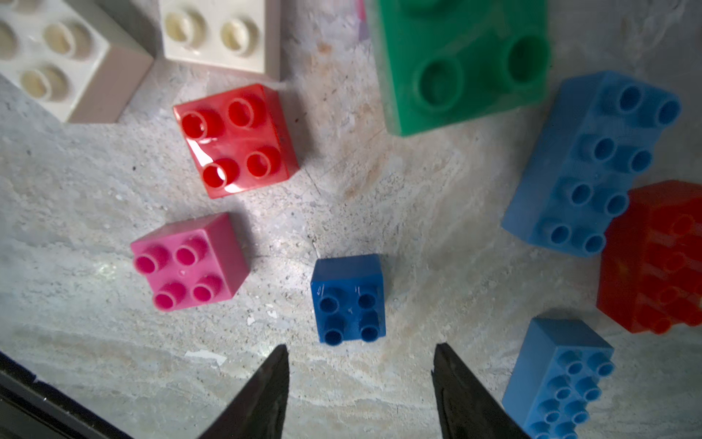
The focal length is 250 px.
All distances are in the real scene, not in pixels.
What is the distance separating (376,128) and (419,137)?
0.02 metres

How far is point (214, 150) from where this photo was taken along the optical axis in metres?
0.09

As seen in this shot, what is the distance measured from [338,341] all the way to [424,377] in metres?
0.07

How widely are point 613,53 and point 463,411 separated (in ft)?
0.45

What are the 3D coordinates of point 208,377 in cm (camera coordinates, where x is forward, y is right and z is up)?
(14.3, -8.7, -8.7)

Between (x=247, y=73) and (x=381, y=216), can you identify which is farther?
(x=381, y=216)

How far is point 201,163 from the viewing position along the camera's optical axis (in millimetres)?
87

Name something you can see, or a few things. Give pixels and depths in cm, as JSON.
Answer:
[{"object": "small blue square", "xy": [347, 298], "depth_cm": 10.6}]

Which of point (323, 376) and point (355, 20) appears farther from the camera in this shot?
point (323, 376)

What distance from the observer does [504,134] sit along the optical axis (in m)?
0.11

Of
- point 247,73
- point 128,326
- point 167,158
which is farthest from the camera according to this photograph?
point 128,326

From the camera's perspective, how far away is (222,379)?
144mm

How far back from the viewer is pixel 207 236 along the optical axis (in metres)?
0.10

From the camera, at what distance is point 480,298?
0.13m

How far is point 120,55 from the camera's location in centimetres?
8.1

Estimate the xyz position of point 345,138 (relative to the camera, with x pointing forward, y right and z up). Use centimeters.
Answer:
(10.6, -0.5, 3.2)

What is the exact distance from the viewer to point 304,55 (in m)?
0.10
